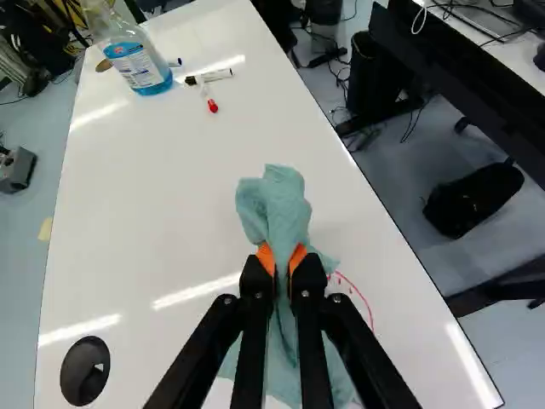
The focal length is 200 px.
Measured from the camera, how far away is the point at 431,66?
583 mm

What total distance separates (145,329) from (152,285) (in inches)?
2.33

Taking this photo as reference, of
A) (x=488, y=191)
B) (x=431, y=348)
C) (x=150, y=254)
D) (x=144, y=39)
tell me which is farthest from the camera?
(x=488, y=191)

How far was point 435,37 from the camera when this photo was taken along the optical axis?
1.708 ft

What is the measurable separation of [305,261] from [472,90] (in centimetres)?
68.3

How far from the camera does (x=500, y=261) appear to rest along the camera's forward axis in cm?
93.8

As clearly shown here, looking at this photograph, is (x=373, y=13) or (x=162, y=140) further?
(x=373, y=13)

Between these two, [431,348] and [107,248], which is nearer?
[431,348]

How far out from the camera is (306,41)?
179.9cm

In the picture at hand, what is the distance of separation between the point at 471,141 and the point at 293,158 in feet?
4.668

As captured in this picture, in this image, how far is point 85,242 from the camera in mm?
360

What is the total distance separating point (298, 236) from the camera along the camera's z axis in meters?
0.152

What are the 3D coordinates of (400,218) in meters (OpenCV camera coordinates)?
(0.632, 0.032, 1.080)

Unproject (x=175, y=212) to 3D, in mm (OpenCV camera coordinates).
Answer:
(-187, 0, 361)

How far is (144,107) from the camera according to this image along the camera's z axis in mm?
499

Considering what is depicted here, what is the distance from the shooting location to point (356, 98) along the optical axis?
4.208 feet

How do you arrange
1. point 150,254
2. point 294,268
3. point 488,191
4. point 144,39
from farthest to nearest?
point 488,191 → point 144,39 → point 150,254 → point 294,268

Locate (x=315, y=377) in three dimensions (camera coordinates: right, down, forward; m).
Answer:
(0.014, 0.069, 0.086)

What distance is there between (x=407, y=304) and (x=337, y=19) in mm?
2033

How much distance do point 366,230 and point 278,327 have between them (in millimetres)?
219

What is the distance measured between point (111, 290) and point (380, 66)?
1420 millimetres

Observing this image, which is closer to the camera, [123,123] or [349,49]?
[123,123]

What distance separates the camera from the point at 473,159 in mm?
1153
